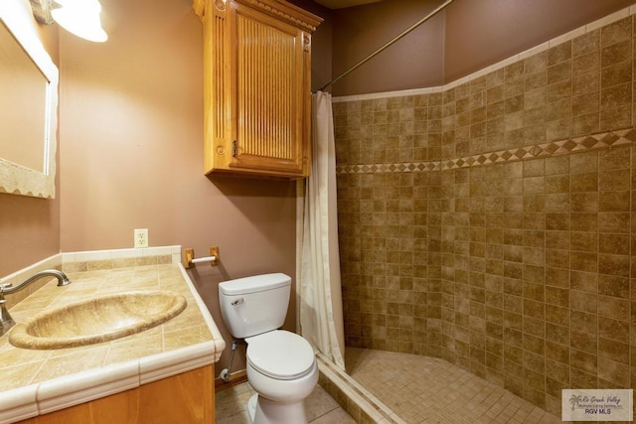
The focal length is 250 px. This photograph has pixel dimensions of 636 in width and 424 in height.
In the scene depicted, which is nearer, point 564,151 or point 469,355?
point 564,151

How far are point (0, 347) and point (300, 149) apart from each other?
143 centimetres

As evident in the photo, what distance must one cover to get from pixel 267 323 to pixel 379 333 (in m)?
1.03

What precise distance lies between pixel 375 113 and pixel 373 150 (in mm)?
302

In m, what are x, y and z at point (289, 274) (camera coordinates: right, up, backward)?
(-0.22, -0.48, -1.92)

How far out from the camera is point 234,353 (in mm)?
1590

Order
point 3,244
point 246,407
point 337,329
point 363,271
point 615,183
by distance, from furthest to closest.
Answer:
point 363,271 > point 337,329 > point 246,407 > point 615,183 > point 3,244

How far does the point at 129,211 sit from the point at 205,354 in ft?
3.82

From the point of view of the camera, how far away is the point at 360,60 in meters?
2.13

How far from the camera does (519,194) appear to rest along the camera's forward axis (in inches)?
61.6

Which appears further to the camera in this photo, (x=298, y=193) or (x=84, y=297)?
(x=298, y=193)

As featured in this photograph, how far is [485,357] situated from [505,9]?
2317 mm

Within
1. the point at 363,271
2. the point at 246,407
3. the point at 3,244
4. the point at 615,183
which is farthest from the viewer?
the point at 363,271

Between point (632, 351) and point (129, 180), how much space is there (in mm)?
2686

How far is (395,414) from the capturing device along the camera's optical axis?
1354mm

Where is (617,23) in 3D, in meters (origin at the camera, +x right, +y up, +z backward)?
(1.46, 0.92, -1.22)

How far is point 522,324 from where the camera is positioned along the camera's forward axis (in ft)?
5.09

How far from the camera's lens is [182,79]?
1.53 m

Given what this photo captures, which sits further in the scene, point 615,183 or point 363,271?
point 363,271

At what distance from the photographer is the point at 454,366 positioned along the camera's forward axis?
1.88 m

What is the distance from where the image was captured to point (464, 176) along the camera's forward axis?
184 centimetres

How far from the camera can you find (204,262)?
1.62 metres

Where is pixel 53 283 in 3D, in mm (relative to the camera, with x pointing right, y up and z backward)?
(-1117, -302, -1060)
